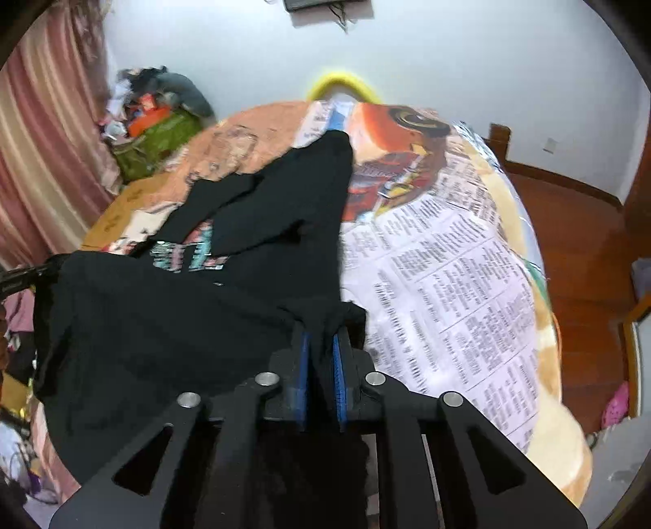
The point at <206, 273> is at a depth of 24 cm.
Relative to the camera, the point at <410, 259> sits at a depth of 20 cm.
Along the optical axis, the point at <432, 220> lies beyond the point at <521, 381> by 11 cm.
The nearer to the camera, of the point at <475, 252> and the point at <265, 235>, is the point at <475, 252>.
The camera sees the bed at <460, 261> at a depth of 18 cm.
